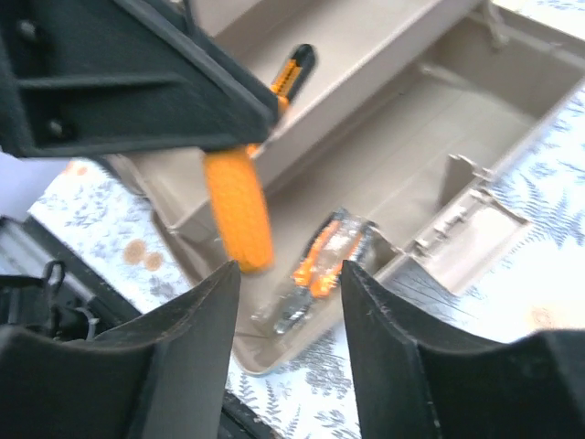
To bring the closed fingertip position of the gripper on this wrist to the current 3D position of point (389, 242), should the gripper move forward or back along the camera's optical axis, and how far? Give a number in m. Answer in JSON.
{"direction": "forward", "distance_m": 0.154}

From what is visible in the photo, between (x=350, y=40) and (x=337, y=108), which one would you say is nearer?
(x=337, y=108)

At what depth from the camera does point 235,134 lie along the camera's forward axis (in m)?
0.131

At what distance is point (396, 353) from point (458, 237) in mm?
259

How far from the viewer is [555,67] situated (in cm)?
35.6

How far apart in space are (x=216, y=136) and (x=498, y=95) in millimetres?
434

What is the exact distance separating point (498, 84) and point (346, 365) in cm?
37.1

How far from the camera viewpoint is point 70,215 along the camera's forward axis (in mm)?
586

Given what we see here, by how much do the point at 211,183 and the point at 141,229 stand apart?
435 millimetres

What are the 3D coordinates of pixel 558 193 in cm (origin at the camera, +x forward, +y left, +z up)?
(38.3, -28.6, 3.2)

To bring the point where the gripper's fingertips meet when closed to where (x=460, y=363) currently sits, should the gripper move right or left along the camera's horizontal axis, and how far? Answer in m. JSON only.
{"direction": "right", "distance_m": 0.022}

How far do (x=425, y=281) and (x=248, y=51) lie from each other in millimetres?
315

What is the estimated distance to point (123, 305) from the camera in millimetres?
487

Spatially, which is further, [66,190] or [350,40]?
[66,190]

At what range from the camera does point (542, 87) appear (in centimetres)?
38.2

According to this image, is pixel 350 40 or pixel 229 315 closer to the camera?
pixel 229 315

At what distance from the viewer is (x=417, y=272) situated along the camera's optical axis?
0.392m

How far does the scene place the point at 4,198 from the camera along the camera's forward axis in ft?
2.009

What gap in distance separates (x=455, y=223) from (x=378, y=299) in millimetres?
233

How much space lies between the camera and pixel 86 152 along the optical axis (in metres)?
0.124

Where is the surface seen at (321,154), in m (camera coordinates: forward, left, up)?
(0.483, -0.038, 0.093)

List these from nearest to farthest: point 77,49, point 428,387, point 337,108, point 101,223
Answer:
point 428,387, point 77,49, point 337,108, point 101,223

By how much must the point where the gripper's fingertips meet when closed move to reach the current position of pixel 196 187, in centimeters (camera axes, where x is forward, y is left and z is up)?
(18.5, 8.9, 5.3)

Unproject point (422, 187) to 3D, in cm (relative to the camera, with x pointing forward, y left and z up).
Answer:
(43.0, -15.6, 4.3)

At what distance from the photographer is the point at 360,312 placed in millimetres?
107

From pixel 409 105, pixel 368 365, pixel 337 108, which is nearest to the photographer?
pixel 368 365

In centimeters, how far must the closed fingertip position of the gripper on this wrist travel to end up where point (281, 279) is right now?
28.9
